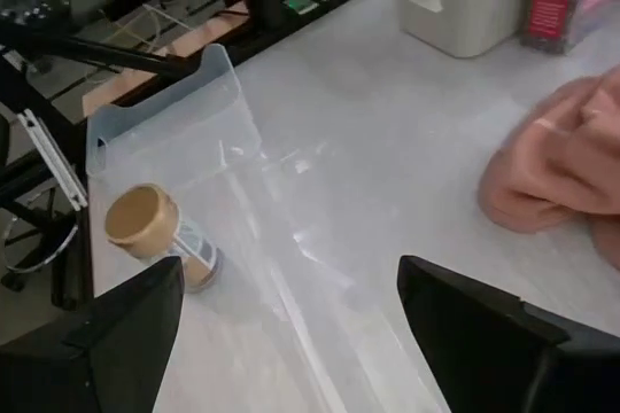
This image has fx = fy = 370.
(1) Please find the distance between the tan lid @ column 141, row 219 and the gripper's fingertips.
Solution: 21.5 centimetres.
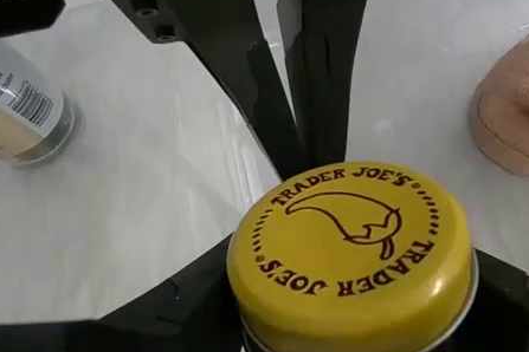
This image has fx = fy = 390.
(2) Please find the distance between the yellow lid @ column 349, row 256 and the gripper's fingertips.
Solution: 3.9 centimetres.
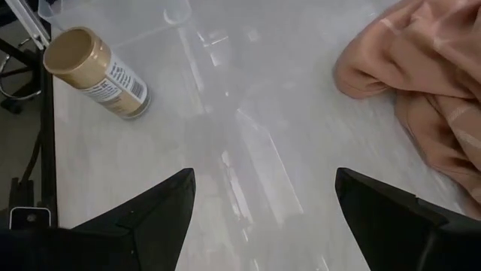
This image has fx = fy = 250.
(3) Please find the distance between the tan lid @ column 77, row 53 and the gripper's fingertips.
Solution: 24.1 centimetres.
